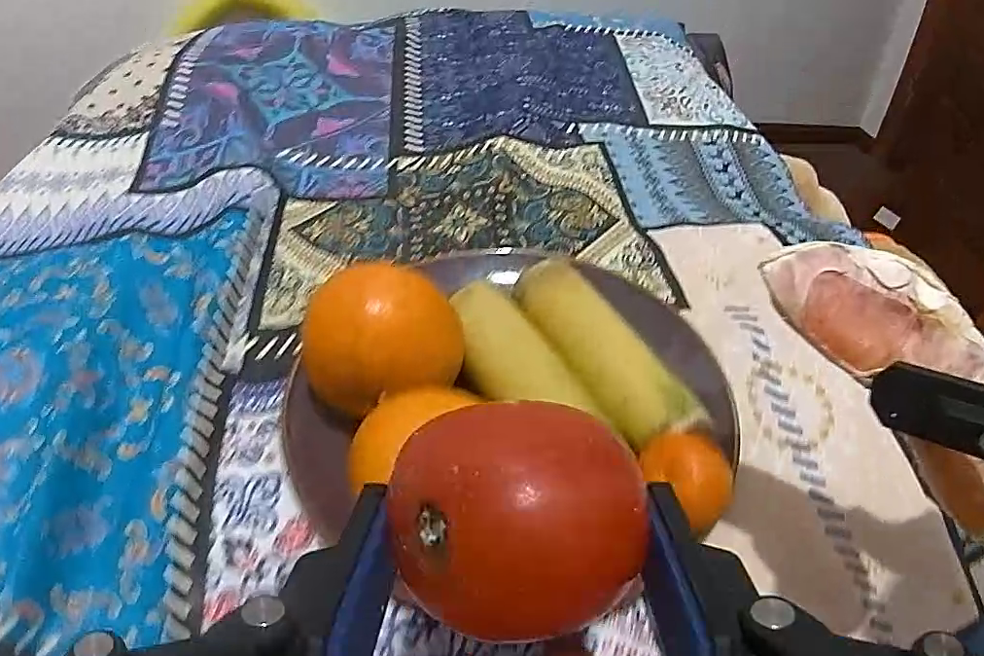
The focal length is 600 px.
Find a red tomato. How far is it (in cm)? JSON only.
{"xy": [519, 520], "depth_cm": 9.5}
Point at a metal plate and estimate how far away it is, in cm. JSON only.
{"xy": [708, 359], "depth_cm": 27.2}
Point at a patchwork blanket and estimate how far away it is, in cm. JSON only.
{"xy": [32, 351], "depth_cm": 21.9}
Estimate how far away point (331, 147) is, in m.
0.41
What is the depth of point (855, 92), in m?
1.82
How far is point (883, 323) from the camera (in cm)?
14.2
